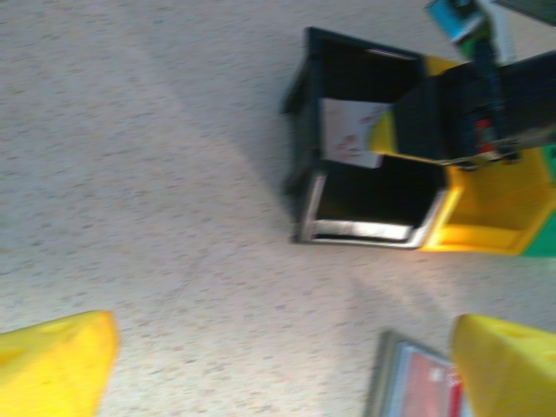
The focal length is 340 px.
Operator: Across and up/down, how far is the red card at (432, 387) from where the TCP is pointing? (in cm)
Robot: Right: 12.8cm, down: 19.3cm
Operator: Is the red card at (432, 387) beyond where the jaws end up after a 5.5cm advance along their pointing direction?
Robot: Yes
